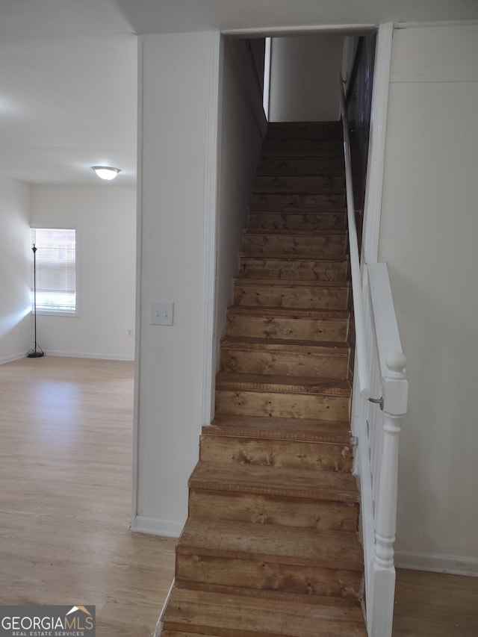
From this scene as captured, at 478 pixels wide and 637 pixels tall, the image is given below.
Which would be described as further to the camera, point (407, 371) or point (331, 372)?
point (331, 372)

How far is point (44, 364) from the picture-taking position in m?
6.33

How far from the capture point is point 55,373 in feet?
19.2

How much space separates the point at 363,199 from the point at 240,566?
6.58ft

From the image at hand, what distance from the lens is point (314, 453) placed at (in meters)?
2.24

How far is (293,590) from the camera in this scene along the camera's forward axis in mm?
1870

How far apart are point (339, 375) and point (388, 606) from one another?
125 cm

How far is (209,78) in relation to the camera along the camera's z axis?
7.25 feet

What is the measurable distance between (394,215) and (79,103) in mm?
2398

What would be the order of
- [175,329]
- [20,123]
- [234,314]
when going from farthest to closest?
1. [20,123]
2. [234,314]
3. [175,329]

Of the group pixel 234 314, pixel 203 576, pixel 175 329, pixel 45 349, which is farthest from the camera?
pixel 45 349

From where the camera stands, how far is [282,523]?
2070 millimetres

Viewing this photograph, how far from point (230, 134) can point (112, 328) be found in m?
4.64

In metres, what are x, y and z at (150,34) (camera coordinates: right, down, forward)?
(-0.43, -1.38, 2.23)

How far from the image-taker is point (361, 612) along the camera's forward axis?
5.82ft

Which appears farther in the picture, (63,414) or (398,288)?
(63,414)

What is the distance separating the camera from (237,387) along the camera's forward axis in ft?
8.20

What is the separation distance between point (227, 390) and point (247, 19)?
1792 mm

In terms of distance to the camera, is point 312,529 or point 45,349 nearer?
point 312,529

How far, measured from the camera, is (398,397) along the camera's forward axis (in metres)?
1.45

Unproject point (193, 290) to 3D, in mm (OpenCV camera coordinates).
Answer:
(-232, -140, 2328)

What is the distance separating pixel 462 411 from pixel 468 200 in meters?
1.00

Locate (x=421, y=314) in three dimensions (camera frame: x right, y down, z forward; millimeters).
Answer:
(869, -21, 2191)
